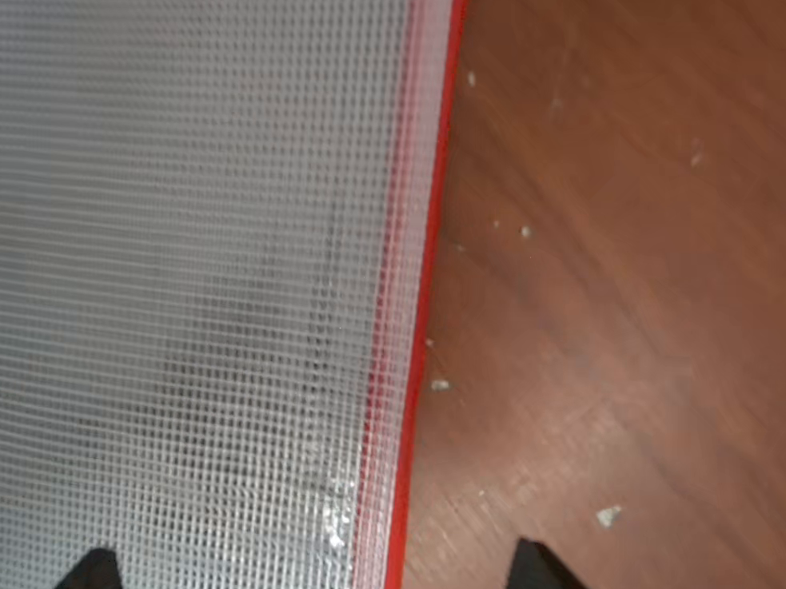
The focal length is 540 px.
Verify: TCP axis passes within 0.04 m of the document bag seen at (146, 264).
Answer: No
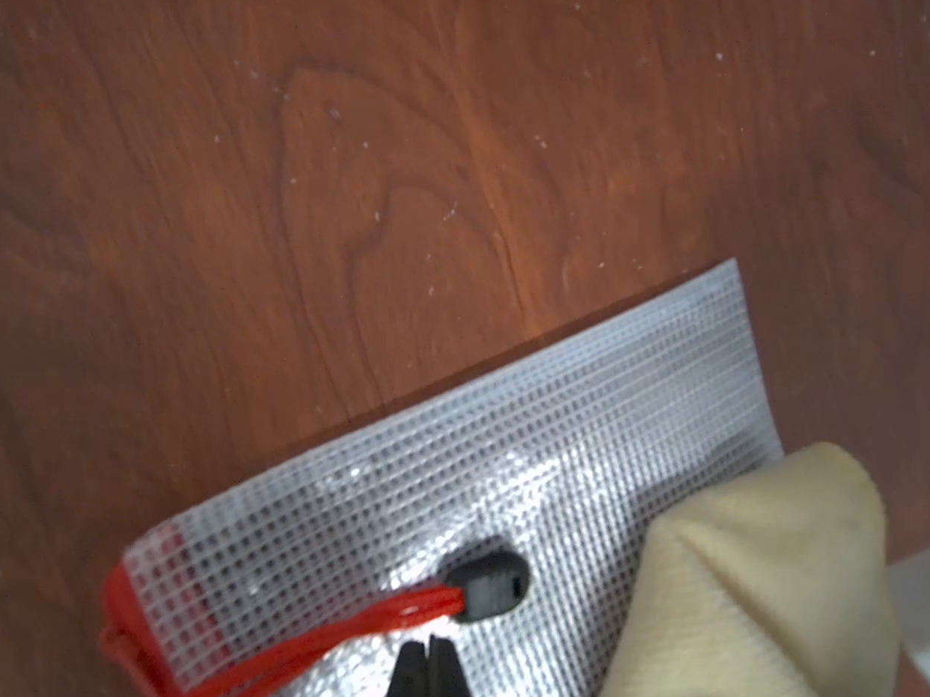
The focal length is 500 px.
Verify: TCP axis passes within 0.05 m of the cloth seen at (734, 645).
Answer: No
